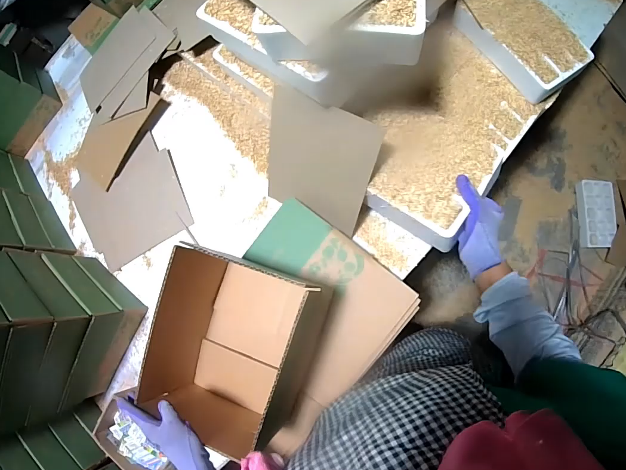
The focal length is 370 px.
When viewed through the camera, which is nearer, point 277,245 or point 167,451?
point 167,451

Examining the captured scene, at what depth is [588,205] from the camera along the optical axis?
127.2 centimetres

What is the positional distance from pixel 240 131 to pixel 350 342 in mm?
455

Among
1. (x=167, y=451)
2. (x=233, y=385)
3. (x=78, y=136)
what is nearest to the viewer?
(x=167, y=451)

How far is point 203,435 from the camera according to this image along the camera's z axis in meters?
0.475

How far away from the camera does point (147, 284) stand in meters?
0.713

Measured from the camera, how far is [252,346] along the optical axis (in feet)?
1.973

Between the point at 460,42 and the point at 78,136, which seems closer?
the point at 460,42

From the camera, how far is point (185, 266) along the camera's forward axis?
0.488m

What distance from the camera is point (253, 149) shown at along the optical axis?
0.706m

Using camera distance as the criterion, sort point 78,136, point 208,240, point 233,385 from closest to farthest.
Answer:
1. point 233,385
2. point 208,240
3. point 78,136

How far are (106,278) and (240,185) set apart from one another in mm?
352

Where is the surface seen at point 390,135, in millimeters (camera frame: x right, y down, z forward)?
(124, -165, 577)

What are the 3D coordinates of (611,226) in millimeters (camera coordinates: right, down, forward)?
(1330, -66, 1242)

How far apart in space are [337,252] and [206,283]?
0.727 feet

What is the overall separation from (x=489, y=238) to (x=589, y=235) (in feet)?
4.034

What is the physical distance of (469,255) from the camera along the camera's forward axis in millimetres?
473

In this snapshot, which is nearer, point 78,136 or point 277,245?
point 277,245

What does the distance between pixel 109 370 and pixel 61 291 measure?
0.234 meters

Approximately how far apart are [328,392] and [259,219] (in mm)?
340

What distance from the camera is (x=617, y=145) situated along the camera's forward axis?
52.65 inches

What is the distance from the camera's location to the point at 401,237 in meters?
0.649

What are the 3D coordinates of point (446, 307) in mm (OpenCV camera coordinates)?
(516, 279, 1336)
